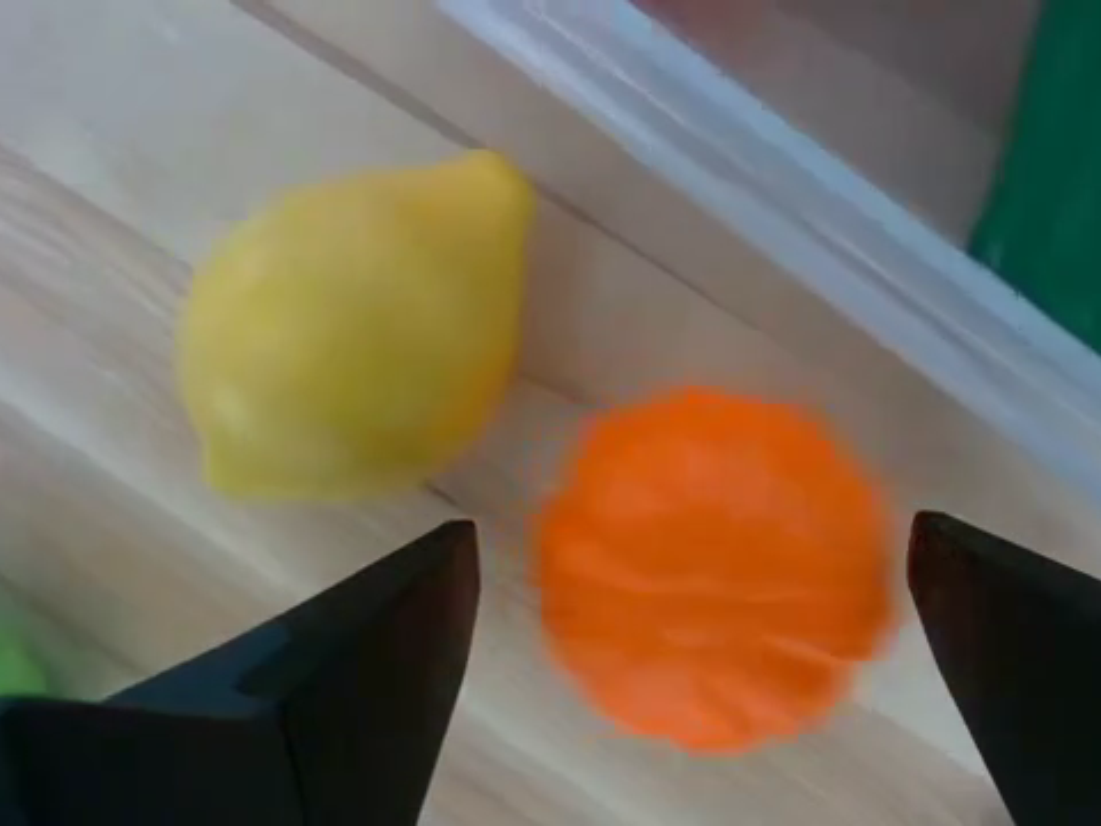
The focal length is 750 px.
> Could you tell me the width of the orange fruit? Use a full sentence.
The real-world width of the orange fruit is close to 4.7 centimetres.
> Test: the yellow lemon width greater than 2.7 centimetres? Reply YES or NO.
YES
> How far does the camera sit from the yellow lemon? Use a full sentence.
Along the camera's viewing axis, the yellow lemon is 9.1 centimetres out.
